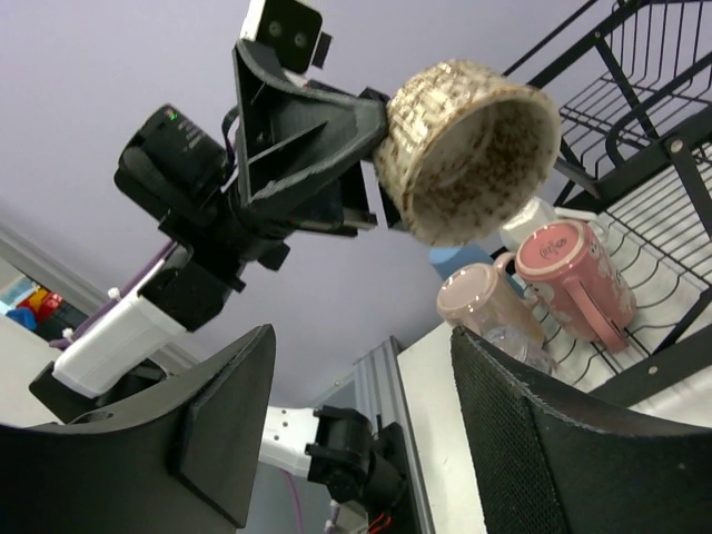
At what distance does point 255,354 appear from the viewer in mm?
123

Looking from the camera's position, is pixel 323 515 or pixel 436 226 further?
pixel 323 515

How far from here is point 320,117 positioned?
0.195 meters

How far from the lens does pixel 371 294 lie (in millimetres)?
767

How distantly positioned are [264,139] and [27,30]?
56.3cm

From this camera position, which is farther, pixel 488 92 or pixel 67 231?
pixel 67 231

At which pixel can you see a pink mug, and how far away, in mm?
[573, 278], 426 mm

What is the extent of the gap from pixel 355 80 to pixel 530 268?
34.9cm

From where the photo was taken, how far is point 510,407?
92 millimetres

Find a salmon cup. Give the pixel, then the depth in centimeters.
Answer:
(484, 306), 48.3 centimeters

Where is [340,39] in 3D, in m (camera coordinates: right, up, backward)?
(-0.031, 0.309, -0.572)

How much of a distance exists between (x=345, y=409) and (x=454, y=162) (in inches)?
15.52

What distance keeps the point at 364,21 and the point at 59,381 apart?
0.547 metres

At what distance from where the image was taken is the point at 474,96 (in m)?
0.152

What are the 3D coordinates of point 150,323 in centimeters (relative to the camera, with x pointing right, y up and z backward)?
(-18.6, -4.3, -37.8)

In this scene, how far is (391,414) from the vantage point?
665mm

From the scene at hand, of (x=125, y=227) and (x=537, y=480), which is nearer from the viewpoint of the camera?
(x=537, y=480)

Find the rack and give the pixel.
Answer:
[645,167]

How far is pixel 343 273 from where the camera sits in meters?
0.743

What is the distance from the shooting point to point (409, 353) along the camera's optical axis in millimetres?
741
